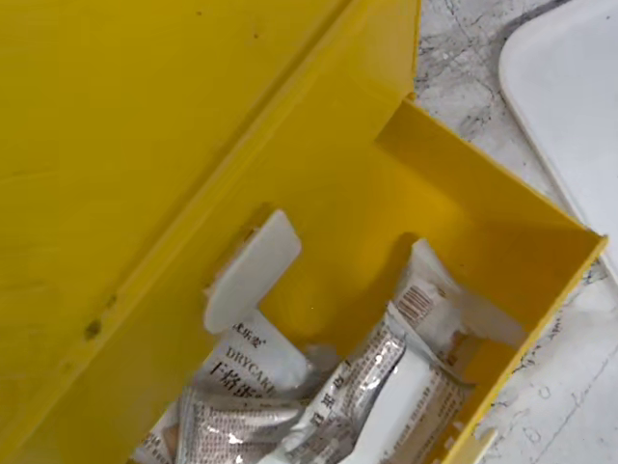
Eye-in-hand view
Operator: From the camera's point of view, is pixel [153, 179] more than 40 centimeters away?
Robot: Nope
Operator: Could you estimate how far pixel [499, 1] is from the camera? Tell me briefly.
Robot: 40.6 centimeters.
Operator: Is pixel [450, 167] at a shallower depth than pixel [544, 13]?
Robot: Yep
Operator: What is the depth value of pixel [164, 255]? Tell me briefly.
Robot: Roughly 16.0 centimeters.
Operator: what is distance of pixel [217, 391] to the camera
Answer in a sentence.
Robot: Its depth is about 27.2 centimeters.
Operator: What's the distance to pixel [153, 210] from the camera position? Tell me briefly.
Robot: Roughly 16.5 centimeters from the viewpoint.
